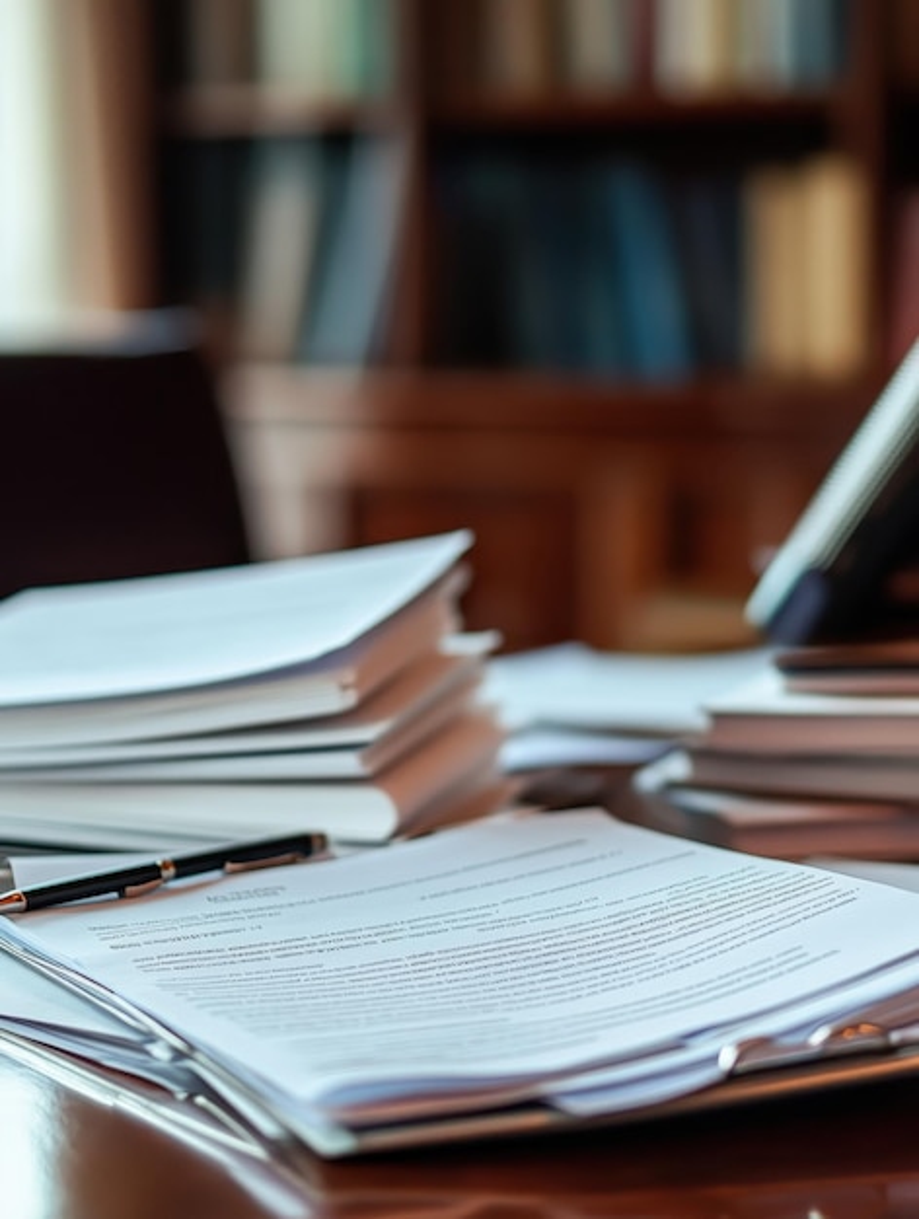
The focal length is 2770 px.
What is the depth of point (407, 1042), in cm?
135.3
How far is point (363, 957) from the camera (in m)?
1.41
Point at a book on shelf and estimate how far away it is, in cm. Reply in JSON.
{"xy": [355, 254], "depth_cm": 299.8}
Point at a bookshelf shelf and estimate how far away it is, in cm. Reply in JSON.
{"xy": [637, 111], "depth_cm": 291.1}
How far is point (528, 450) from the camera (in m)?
2.92
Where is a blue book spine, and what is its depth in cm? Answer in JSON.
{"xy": [649, 275], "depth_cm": 292.2}
